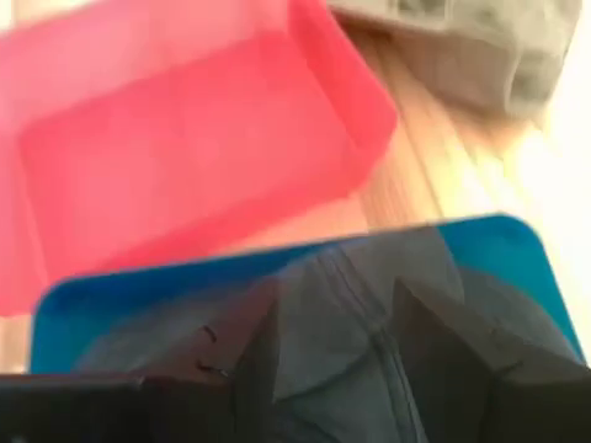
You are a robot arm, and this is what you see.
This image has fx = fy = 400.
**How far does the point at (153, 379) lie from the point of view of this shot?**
3.5 cm.

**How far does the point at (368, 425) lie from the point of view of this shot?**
14.9 cm.

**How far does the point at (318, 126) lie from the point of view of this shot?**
30.5 cm.

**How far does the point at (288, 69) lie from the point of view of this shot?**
32.5 cm.

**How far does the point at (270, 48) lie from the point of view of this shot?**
33.4 cm.

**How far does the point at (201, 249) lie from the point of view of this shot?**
25.2 cm.

